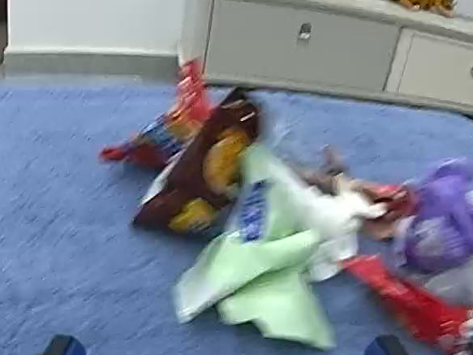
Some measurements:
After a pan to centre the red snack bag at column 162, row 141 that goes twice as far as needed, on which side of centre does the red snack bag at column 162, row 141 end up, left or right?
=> right
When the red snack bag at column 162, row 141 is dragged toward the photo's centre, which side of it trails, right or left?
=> left
